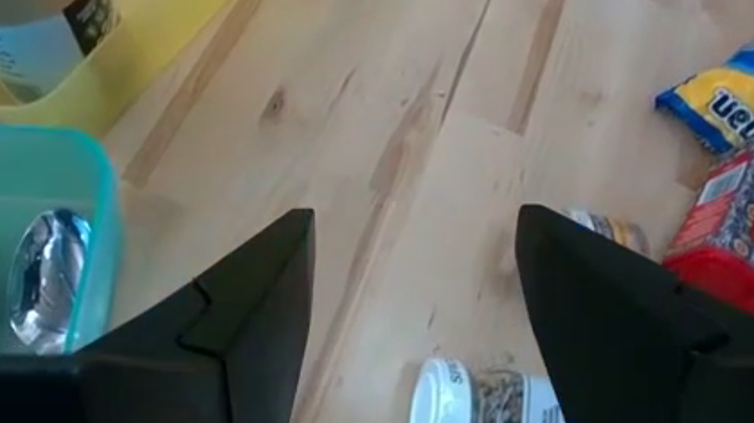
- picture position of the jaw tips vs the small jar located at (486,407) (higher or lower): higher
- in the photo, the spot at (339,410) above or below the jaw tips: below
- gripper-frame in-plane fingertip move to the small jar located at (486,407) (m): 0.035 to the right, 0.118 down
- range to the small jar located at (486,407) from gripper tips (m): 0.143
